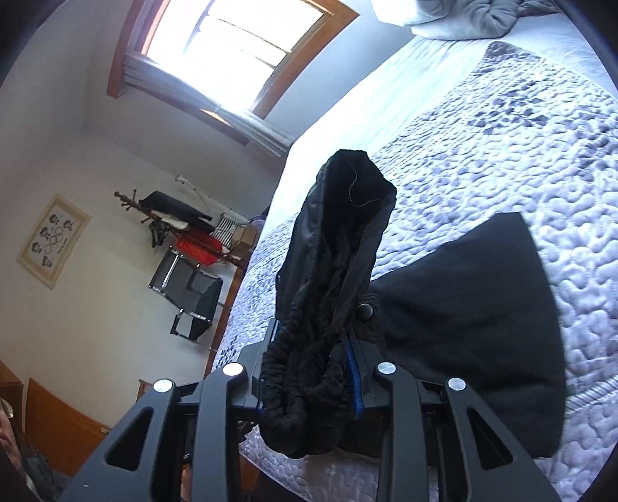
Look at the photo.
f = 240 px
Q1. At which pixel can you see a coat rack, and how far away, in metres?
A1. (136, 206), 1.8 meters

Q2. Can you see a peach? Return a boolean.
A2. false

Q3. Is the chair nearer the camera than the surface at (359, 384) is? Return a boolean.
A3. false

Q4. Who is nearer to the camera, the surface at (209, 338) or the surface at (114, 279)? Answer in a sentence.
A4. When the surface at (209, 338) and the surface at (114, 279) are compared by distance to the camera, the closer is the surface at (114, 279).

